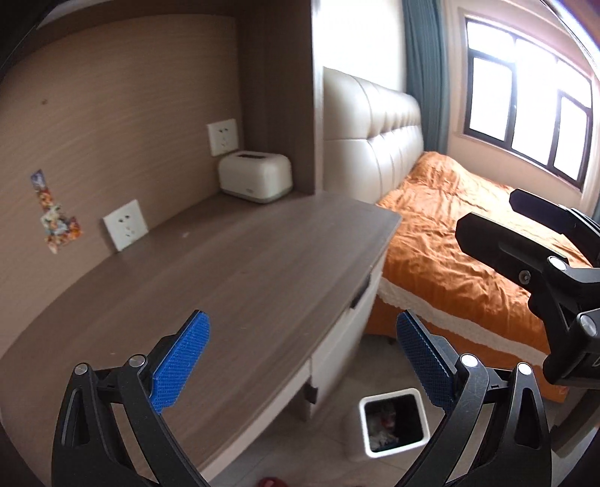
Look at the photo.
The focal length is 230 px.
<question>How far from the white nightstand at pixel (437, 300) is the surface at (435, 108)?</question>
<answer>Not in this picture</answer>
<question>Where in the image do you see a white toaster-like box, and how far from the camera (in m)?</question>
<answer>(256, 177), 0.468m</answer>
<question>Can you see an orange cover? Reply YES or NO.</question>
<answer>YES</answer>
<question>Of the surface at (214, 417) and the white square trash bin, which is a longer way from the camera?</question>
<answer>The white square trash bin</answer>
<question>Which one is deeper in the image, the wooden desk at pixel (233, 270) or the surface at (188, 411)?</question>
<answer>The wooden desk at pixel (233, 270)</answer>
